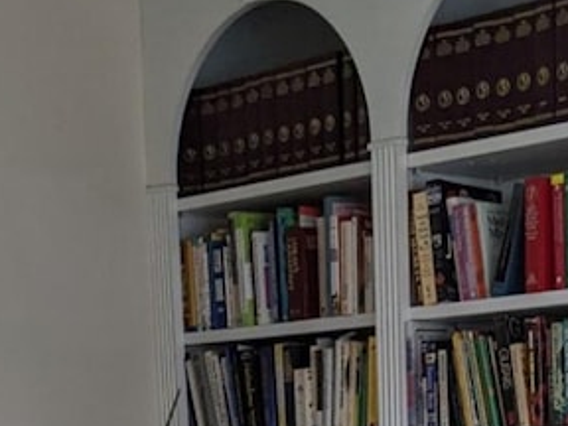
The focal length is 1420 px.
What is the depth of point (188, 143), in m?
3.90
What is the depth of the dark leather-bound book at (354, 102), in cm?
352.9
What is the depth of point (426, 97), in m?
3.32
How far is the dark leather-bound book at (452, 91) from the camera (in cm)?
327.7
